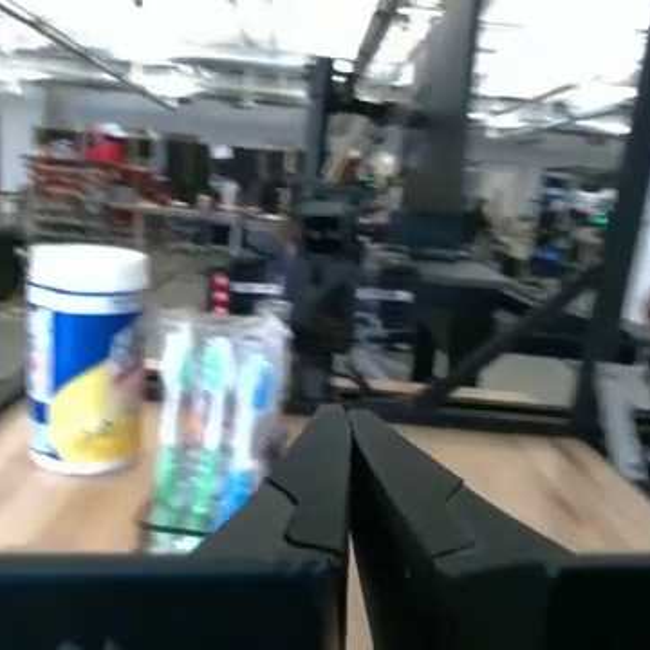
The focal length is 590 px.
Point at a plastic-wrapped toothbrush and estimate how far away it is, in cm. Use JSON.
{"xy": [181, 342], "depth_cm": 34.2}
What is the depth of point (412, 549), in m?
0.06
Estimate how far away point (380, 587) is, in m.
0.08
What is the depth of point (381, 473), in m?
0.08
